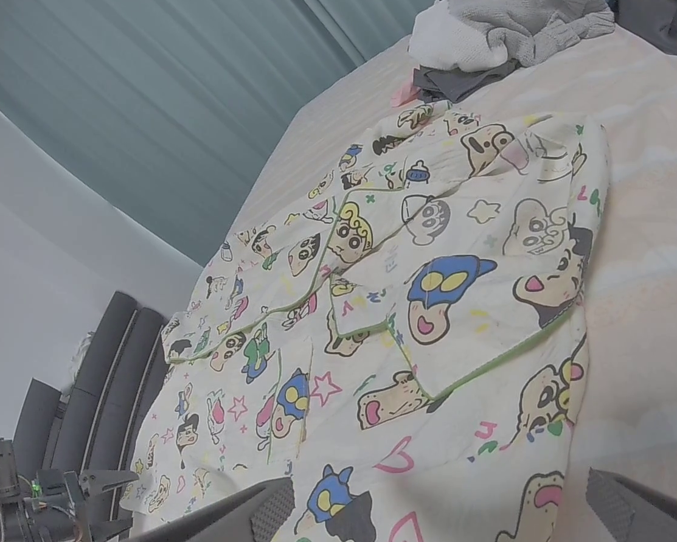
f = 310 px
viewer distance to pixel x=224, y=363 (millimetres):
335
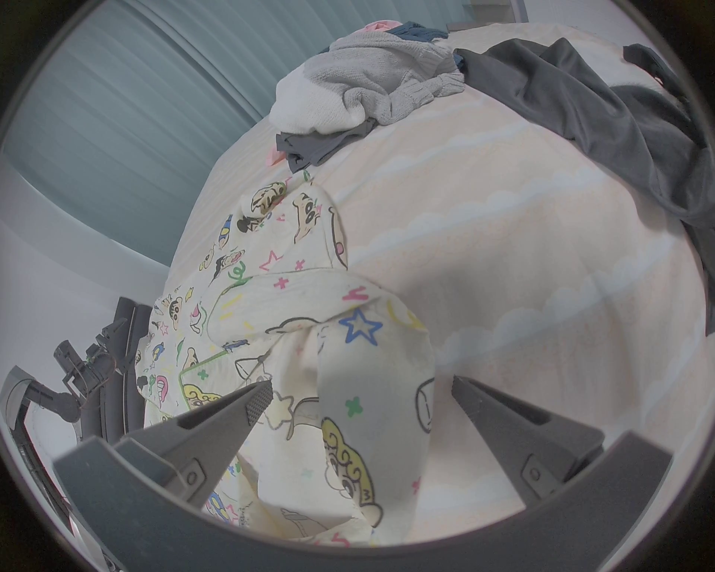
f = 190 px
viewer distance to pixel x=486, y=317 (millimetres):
87
